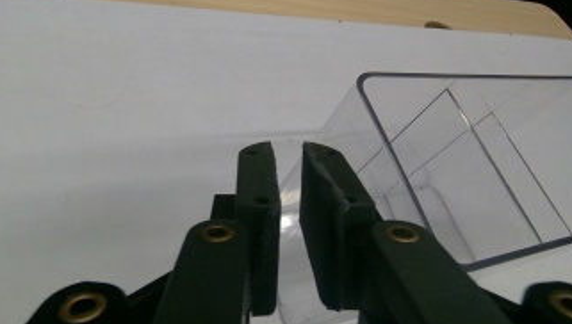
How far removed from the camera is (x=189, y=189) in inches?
7.58

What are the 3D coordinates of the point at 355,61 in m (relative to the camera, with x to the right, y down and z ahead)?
(0.051, -0.075, 0.295)

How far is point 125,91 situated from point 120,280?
104 mm

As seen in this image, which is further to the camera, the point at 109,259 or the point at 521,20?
the point at 521,20

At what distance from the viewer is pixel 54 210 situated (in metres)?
0.16

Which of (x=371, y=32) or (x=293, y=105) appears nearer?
(x=293, y=105)

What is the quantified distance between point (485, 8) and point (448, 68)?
0.20 metres

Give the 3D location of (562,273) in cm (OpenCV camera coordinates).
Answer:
(17.6, 7.1, 25.5)

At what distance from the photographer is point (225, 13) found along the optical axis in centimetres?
27.3

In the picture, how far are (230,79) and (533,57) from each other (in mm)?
320

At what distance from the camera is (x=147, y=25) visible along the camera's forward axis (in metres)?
0.24

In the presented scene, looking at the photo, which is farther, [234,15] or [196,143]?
[234,15]

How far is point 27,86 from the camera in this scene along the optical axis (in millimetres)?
190

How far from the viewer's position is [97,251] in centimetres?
16.2

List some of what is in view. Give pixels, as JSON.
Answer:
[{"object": "container", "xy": [489, 162]}]

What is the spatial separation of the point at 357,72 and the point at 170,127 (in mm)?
148

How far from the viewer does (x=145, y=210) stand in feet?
0.59

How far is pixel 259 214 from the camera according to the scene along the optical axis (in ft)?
0.26
